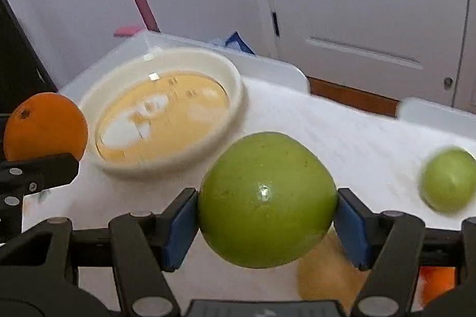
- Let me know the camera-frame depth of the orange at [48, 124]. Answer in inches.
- Its depth is about 7.7 inches.
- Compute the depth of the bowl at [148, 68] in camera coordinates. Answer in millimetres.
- 488 millimetres, roughly.
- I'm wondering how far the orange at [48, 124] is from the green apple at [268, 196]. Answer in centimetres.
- Around 14.9 centimetres, point to point.
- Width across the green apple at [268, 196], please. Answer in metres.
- Around 0.047 metres, I'd say.
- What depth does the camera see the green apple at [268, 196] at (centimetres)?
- The depth is 11.7 centimetres.
